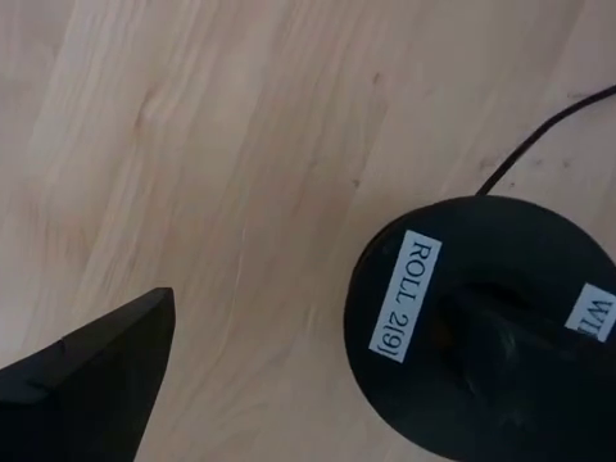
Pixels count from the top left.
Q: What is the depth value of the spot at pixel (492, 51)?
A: 0.137 m
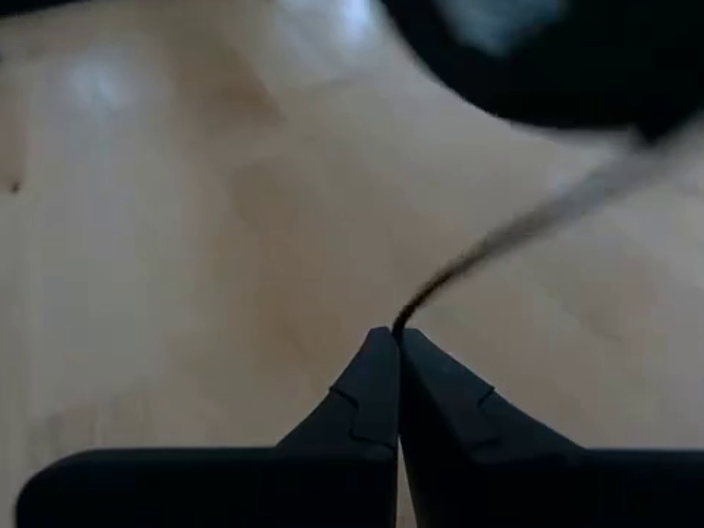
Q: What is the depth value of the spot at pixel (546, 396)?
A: 0.142 m
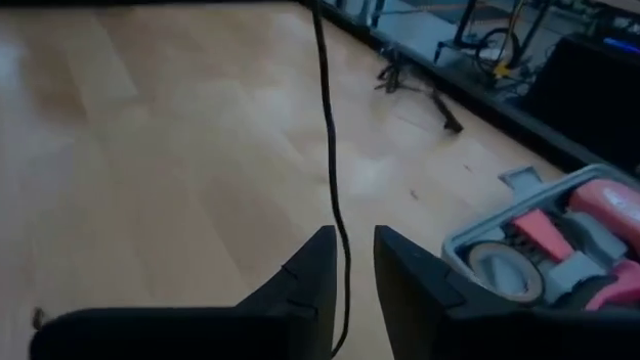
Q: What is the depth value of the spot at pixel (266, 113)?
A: 0.299 m
